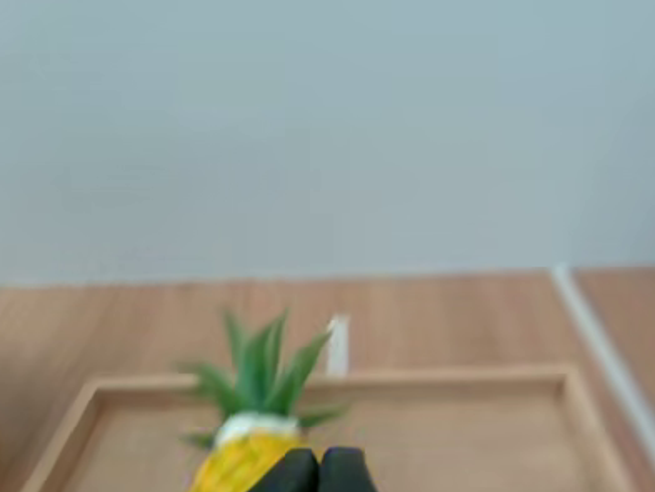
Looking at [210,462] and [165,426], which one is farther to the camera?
[165,426]

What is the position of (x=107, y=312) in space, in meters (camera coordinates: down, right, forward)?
(0.047, -0.149, 0.457)

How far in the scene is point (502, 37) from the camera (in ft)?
1.350

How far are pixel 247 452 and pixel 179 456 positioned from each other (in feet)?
0.304

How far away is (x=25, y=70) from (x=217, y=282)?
181mm

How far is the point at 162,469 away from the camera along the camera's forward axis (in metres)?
0.305

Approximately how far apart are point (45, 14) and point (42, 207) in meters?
0.129

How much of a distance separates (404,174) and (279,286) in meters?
0.121

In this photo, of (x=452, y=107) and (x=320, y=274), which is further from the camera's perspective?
(x=320, y=274)

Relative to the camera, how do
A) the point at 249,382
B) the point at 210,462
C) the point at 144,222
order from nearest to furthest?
1. the point at 210,462
2. the point at 249,382
3. the point at 144,222

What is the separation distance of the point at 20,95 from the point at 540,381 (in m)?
0.367

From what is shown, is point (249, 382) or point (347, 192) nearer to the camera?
point (249, 382)

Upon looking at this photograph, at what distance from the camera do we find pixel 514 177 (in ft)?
1.470

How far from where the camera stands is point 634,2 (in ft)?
1.310

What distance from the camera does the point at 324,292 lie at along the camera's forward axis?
0.461 m

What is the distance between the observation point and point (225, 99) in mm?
436

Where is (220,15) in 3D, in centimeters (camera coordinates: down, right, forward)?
(-14.0, -6.4, 41.5)

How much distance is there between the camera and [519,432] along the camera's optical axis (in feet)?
1.007

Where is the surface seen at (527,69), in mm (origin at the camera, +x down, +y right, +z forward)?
(-115, 130, 419)

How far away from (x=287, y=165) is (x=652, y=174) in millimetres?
257

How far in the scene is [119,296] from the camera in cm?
47.8

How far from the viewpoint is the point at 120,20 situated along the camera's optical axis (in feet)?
1.374

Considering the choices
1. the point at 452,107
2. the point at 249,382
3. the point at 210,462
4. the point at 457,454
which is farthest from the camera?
the point at 452,107
